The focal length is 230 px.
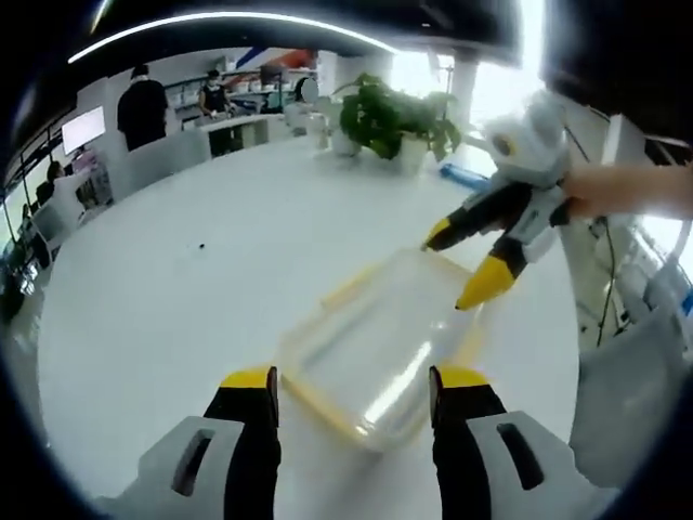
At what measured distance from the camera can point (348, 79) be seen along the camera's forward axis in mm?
4275

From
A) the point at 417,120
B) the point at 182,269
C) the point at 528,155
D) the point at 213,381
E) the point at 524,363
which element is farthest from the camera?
the point at 417,120

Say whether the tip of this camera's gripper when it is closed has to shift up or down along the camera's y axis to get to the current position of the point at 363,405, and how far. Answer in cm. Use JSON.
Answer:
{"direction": "down", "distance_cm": 7.6}

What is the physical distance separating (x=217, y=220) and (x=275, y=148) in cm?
58.0

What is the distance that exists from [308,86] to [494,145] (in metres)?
2.124

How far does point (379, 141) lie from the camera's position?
576mm

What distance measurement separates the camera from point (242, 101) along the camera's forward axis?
332.3cm

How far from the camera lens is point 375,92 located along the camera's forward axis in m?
0.493

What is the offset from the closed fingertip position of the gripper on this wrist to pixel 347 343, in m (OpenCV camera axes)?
(-0.004, 0.033, 0.097)

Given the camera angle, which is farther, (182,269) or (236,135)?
(236,135)

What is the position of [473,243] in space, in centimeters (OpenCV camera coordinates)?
(22.2, -3.3, 38.4)

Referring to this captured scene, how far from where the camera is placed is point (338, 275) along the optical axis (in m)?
0.296

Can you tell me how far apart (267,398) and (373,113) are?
25.10 inches

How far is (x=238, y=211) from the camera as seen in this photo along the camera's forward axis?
16.07 inches

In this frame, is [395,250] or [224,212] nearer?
[395,250]

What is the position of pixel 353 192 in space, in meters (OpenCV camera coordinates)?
(0.000, -0.154, 0.499)

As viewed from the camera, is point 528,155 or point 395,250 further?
point 395,250

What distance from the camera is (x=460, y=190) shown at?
59.6 cm

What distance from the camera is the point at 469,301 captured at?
0.516 feet

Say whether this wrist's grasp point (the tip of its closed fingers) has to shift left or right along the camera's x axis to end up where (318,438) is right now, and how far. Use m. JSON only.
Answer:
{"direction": "left", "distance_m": 0.026}

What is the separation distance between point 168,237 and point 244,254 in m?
0.196

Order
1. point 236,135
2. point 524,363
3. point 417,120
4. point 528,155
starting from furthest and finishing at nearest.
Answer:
point 236,135 → point 417,120 → point 524,363 → point 528,155

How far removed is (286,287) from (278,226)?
0.464ft

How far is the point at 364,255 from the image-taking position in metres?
0.332

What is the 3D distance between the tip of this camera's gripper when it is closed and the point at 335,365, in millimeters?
93

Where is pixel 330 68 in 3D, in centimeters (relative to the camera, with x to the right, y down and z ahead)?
(-55.0, -462.3, 407.6)

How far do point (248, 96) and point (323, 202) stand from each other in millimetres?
4725
